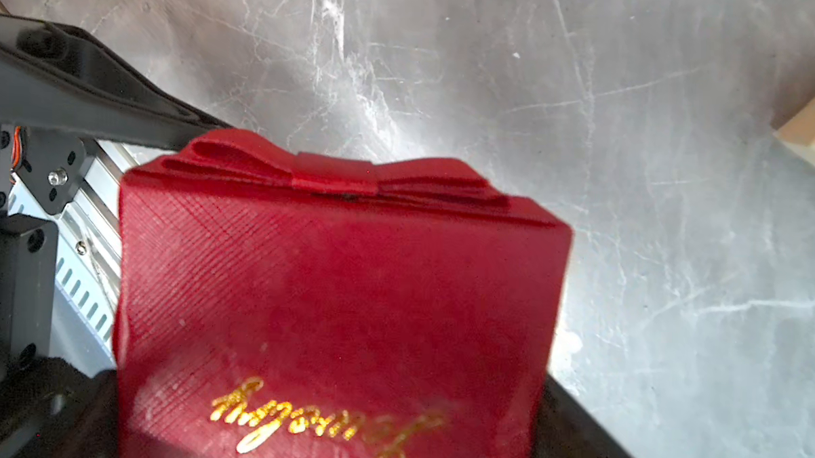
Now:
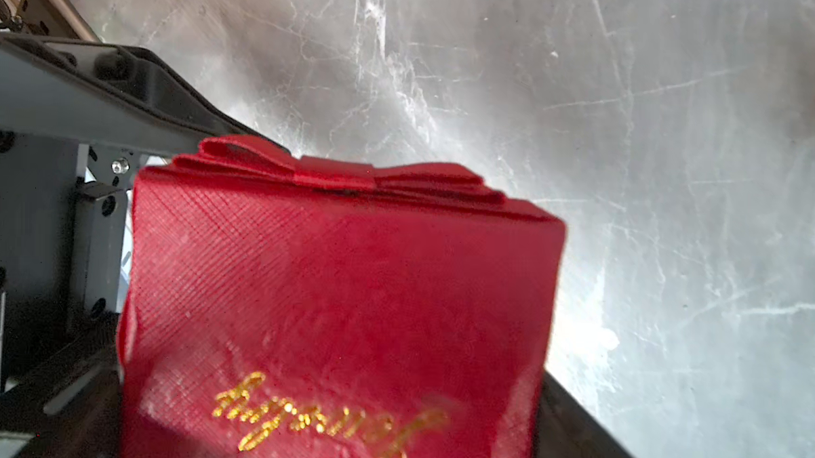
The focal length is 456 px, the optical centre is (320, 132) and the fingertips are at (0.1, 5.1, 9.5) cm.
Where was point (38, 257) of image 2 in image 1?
out of view
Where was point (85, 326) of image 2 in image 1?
[12, 377]
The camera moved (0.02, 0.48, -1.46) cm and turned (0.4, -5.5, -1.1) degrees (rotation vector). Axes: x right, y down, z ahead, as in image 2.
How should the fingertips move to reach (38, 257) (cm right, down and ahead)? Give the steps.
Same point in image 1: out of view, so can't triangulate
Estimated depth: about 14.9 cm
Right of the camera: about -9.2 cm
Down from the camera: about 3.8 cm
From the fingertips = (right, down, depth) - fingertips = (-9.2, 3.8, 14.9) - (0.1, 5.1, 9.5) = (-9.3, -1.3, 5.4) cm
Would closing now pinch that exact spot? no
